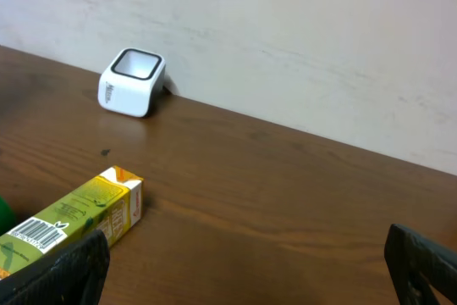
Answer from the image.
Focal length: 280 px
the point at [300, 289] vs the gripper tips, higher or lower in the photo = lower
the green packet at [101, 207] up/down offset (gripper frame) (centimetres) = 7 down
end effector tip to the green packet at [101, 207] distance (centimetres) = 18
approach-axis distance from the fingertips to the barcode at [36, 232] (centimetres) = 8
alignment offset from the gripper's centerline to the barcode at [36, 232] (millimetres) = 146 left and 62 down
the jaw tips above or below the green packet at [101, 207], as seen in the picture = below
